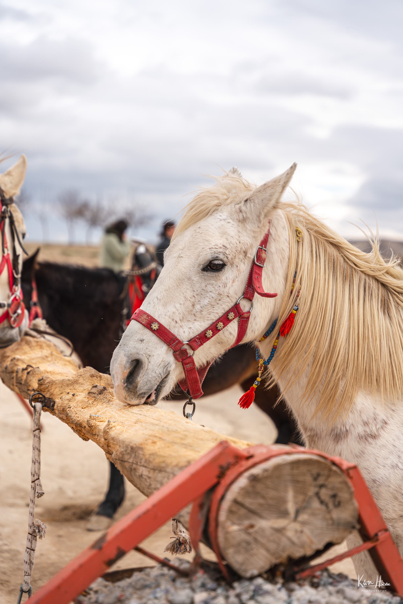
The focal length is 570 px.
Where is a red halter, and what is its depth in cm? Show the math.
Location: (211, 329)
Endpoints: (177, 360), (269, 221)
Size in pixels = √((269 − 177)² + (360 − 221)²) = 167 px
Physical size ≈ 38.2 cm
Distance = focal length × physical size ÷ size in pixels = 570 × 38.2 ÷ 167 = 130.4 cm
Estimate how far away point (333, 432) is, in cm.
131.8
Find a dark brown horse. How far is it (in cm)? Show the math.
Location: (101, 333)
Endpoints: (24, 272), (297, 441)
Size in pixels = √((297 − 24)² + (441 − 272)²) = 321 px
Physical size ≈ 143.9 cm
Distance = focal length × physical size ÷ size in pixels = 570 × 143.9 ÷ 321 = 255.5 cm
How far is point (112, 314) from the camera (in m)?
2.593
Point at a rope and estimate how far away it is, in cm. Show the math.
Location: (37, 493)
Endpoints: (28, 597), (39, 392)
Size in pixels = √((39 − 28)² + (597 − 392)²) = 205 px
Physical size ≈ 50.9 cm
Distance = focal length × physical size ÷ size in pixels = 570 × 50.9 ÷ 205 = 141.5 cm
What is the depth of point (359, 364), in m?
1.327
